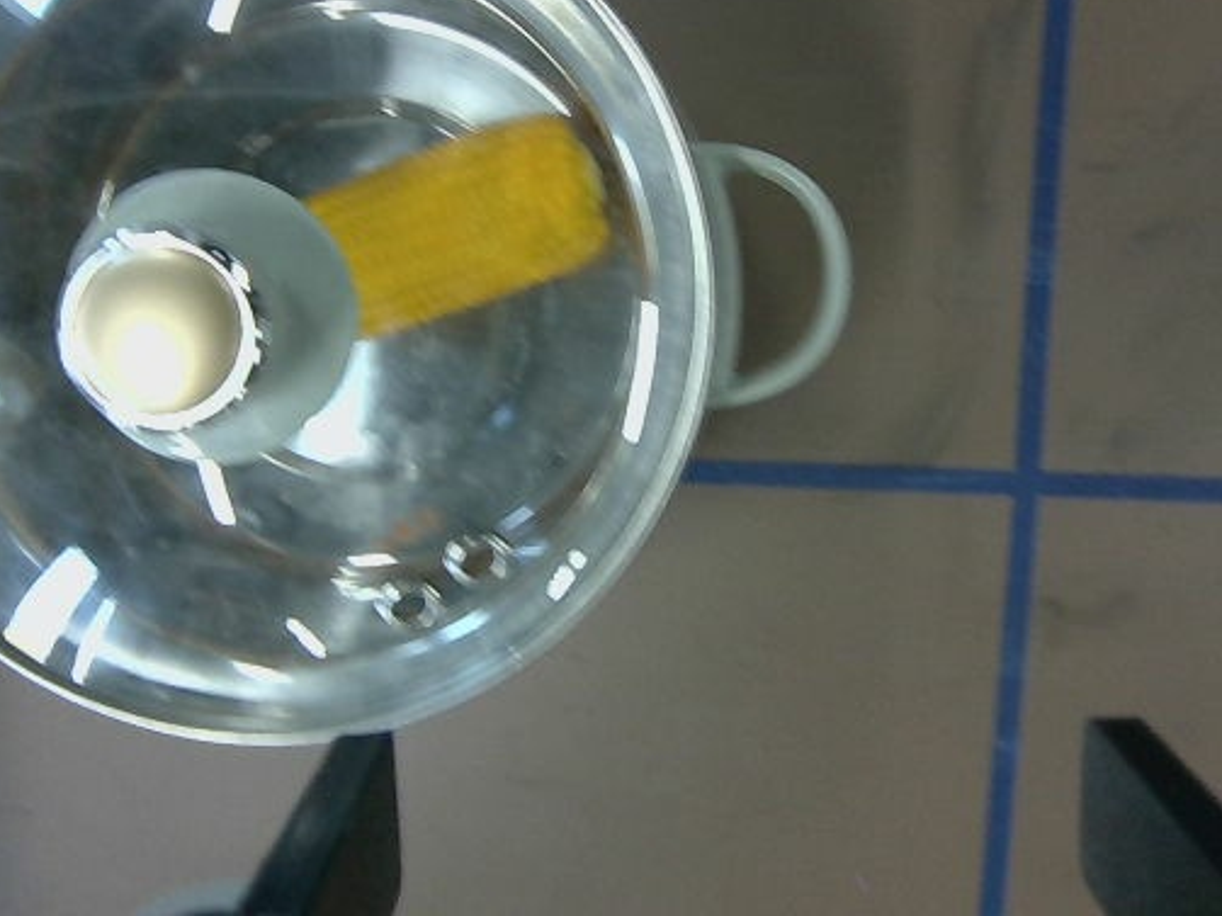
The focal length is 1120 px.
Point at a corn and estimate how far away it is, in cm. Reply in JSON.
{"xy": [482, 217], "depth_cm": 32.1}
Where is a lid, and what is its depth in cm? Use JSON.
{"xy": [190, 91], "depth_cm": 32.8}
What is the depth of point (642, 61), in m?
0.281
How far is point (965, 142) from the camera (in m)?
0.401
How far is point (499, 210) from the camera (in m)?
0.320
